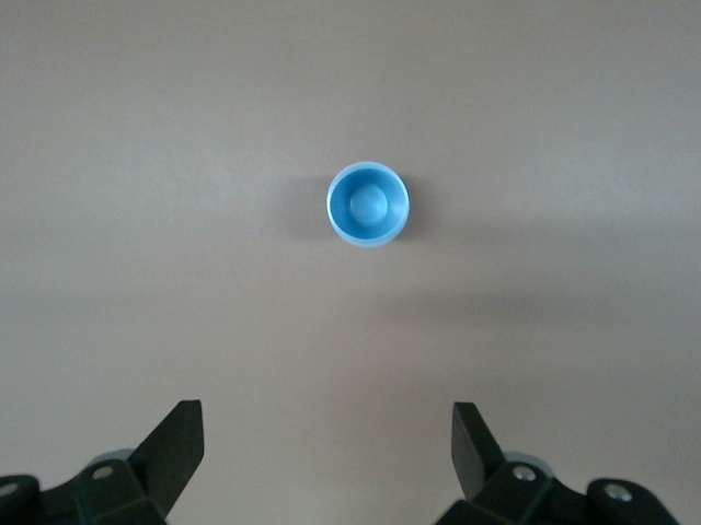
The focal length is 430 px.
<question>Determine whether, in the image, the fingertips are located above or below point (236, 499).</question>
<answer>above</answer>
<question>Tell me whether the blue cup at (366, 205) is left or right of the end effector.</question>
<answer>right</answer>
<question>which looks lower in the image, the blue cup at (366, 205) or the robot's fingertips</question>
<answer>the robot's fingertips</answer>
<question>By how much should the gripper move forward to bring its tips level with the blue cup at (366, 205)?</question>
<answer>roughly 354 mm</answer>
